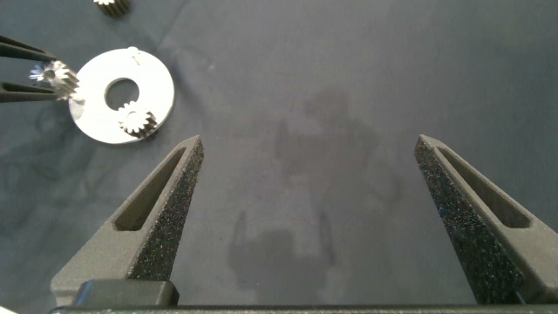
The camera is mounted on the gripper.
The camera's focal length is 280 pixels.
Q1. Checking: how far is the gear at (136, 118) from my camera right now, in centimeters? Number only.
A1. 36.1

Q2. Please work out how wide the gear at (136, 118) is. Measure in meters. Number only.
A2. 0.050

